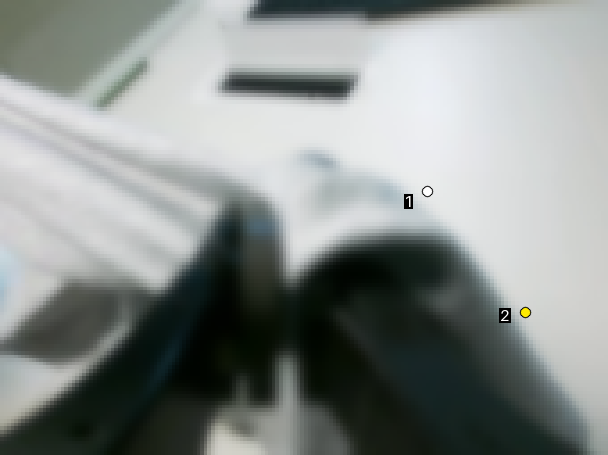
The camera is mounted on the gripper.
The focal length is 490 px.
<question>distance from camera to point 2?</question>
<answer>33.2 centimetres.</answer>
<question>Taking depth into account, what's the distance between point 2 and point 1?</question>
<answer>12.7 centimetres.</answer>
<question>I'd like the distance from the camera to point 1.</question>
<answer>41.1 centimetres.</answer>
